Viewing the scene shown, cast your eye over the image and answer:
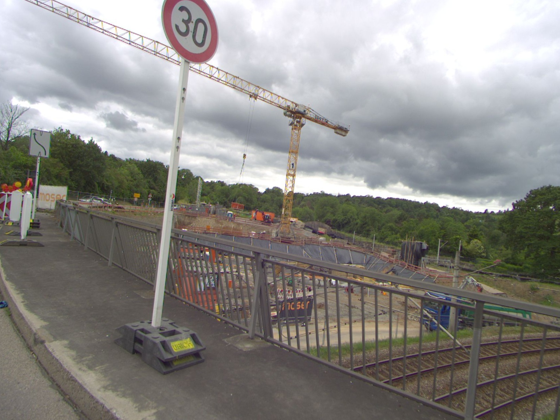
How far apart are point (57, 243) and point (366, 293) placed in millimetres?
39526

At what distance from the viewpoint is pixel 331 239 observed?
77962 mm

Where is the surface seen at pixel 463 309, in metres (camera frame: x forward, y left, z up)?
(31.21, -16.92, -8.86)

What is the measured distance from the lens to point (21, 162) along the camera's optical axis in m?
48.3

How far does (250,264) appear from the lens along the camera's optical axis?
5905cm

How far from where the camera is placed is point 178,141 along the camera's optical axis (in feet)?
10.5

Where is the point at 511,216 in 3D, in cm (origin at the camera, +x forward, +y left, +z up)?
(7444, -5069, -136)

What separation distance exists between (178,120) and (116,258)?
547 centimetres

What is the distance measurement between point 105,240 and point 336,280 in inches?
1622

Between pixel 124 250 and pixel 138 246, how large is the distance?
1.08 m

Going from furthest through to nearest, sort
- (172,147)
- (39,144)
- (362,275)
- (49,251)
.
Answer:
(362,275), (39,144), (49,251), (172,147)

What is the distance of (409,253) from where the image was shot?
63724 mm

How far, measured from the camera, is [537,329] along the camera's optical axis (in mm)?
27565

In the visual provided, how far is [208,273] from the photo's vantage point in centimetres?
2581

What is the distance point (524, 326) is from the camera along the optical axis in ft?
93.5

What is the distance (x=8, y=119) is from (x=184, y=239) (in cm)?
6097

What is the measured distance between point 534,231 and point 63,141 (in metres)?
89.5

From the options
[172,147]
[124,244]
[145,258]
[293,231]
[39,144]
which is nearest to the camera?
[172,147]

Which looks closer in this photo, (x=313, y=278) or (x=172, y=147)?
(x=172, y=147)

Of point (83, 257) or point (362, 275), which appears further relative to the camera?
point (362, 275)

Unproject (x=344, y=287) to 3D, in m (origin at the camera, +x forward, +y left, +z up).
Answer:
(46.44, -8.81, -10.09)

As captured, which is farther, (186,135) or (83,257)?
(83,257)

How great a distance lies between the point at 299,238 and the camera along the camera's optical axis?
7960cm
